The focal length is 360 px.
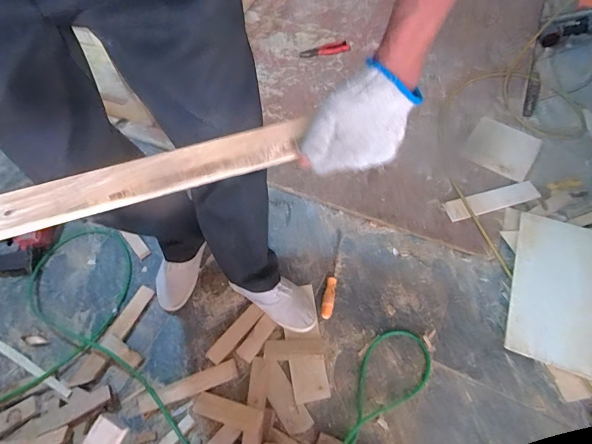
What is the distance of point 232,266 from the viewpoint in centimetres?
76.9

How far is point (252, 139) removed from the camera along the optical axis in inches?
15.48

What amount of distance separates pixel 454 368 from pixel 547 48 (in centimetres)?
117.2

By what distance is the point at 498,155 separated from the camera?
3.429ft

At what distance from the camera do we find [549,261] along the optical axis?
0.856m

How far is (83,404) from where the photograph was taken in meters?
0.770

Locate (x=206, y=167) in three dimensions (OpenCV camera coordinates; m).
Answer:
(-0.093, -0.057, 0.378)

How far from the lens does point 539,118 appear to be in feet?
3.684

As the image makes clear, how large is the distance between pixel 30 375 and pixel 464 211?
1.114 metres

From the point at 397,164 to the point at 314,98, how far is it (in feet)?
1.267

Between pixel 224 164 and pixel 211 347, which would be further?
pixel 211 347

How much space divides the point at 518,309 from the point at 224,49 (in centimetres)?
81.6

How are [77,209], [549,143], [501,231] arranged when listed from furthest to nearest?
[549,143] > [501,231] > [77,209]

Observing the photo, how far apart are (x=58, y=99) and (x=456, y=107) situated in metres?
1.114

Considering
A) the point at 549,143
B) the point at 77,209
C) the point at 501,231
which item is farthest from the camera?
the point at 549,143

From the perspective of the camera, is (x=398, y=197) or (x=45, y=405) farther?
(x=398, y=197)

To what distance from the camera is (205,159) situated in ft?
1.245

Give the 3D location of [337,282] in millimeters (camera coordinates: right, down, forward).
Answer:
(105, 151, 902)

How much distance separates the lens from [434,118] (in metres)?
1.141

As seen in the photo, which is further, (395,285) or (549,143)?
(549,143)

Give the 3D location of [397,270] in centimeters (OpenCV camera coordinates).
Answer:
(25.6, 12.4, 90.6)

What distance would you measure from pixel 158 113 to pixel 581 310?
0.928 m

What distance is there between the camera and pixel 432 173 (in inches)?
40.33
